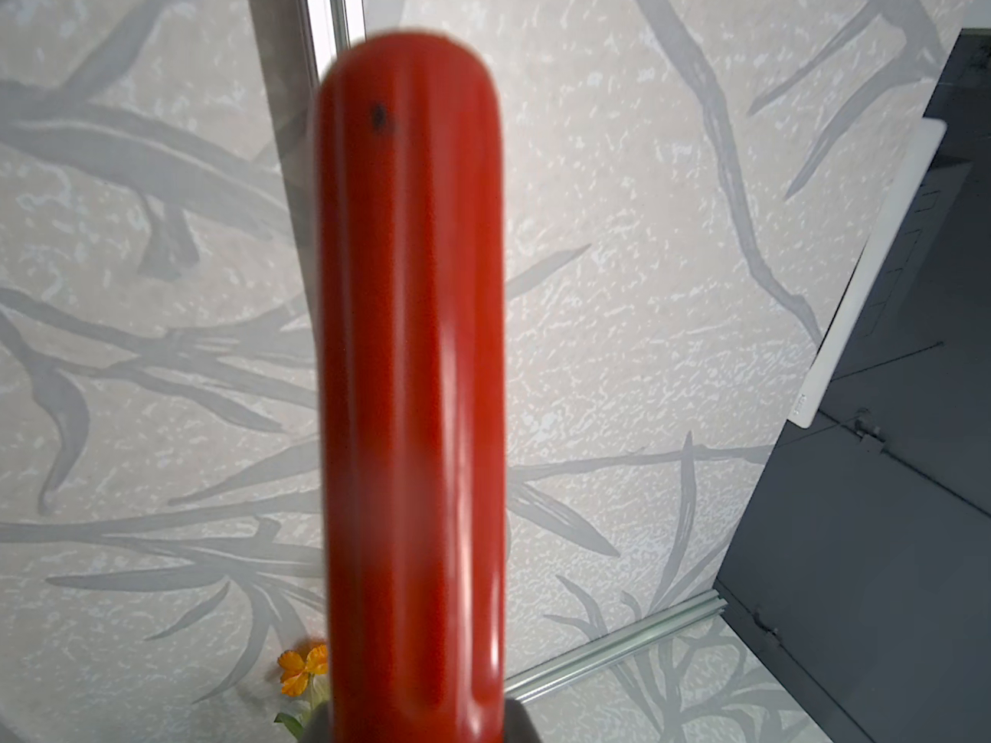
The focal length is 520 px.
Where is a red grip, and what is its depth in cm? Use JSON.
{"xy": [410, 376], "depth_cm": 6.0}
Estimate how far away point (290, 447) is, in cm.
44.7
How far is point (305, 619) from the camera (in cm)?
58.0
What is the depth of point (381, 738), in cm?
6.4
